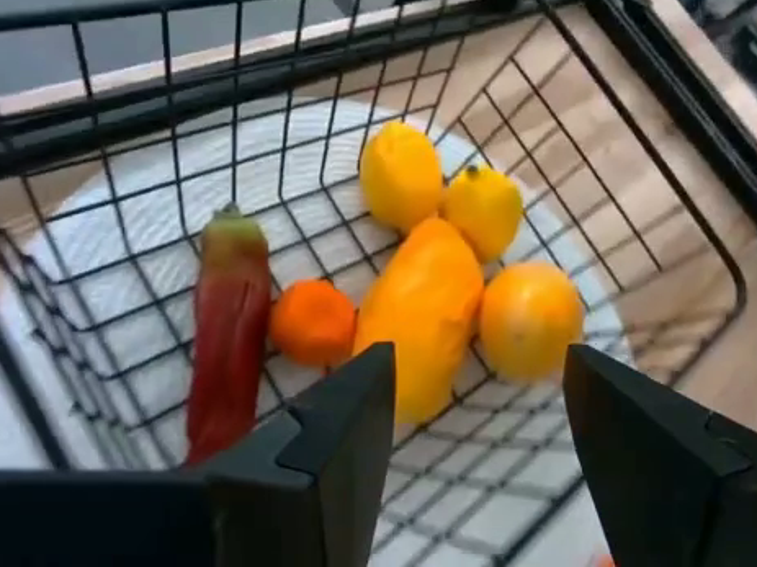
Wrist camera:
Input: If the photo is rotated 180 degrees, on which side of the red chili at x=229, y=332 does the orange at x=532, y=319 appear, left or right?
Output: Left.
Input: To slide the orange at x=532, y=319 horizontally in the image until it touches the red chili at x=229, y=332, which way does the orange at x=532, y=319 move, left or right?
Output: Left.
